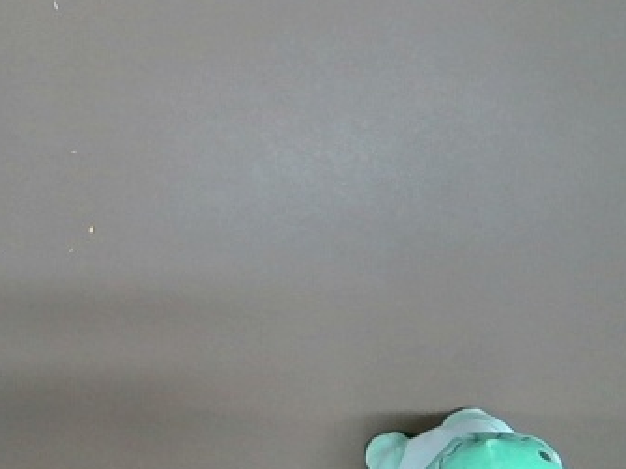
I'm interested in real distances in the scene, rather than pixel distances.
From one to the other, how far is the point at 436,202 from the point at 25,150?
33.0 centimetres

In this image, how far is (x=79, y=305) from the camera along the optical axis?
1.849 feet

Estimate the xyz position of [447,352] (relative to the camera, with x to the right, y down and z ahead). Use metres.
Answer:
(0.106, 0.095, 0.596)

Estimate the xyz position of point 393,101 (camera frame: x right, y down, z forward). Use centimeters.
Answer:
(6.2, -10.5, 58.5)

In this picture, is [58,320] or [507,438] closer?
[507,438]

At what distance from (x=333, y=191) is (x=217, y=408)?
0.648ft

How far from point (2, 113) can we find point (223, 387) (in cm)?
28.3

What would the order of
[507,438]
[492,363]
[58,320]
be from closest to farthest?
[507,438]
[58,320]
[492,363]

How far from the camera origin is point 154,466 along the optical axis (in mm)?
574

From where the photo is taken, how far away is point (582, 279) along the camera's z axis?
1.986 ft

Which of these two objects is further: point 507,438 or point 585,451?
point 585,451

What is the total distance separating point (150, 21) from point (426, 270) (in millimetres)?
295

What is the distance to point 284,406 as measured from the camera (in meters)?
0.584

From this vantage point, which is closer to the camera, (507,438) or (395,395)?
(507,438)

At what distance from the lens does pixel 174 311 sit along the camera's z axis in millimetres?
572

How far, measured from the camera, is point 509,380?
1.975 feet

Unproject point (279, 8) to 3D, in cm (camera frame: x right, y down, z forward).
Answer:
(-2.8, -17.8, 57.2)

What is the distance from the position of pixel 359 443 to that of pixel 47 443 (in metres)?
0.254

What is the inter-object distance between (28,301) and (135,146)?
0.152m

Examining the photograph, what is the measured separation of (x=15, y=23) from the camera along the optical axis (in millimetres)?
550

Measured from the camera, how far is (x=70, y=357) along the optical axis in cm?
56.4

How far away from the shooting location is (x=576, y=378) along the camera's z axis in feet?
1.994

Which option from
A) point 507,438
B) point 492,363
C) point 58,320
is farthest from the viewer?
point 492,363
